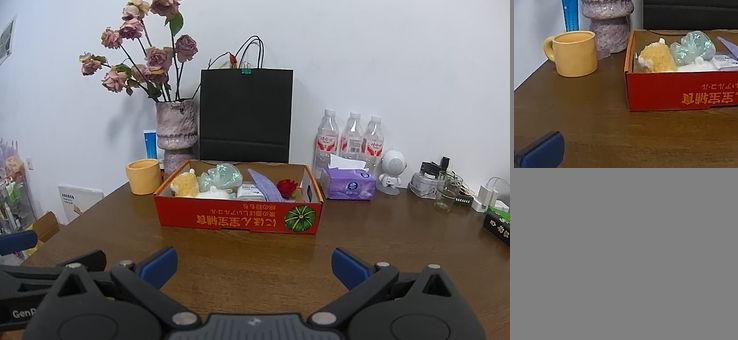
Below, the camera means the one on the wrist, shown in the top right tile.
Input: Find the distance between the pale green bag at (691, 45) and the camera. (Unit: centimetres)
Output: Around 49.8 cm.
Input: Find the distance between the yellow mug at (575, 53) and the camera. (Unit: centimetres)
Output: Around 56.1 cm.
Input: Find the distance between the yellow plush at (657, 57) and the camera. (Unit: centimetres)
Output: Around 46.0 cm.
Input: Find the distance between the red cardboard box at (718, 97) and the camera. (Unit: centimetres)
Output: Around 44.6 cm.
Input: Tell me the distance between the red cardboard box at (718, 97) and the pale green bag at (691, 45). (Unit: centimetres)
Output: roughly 10.7 cm
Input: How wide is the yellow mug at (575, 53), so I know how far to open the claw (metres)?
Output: Probably around 0.097 m.
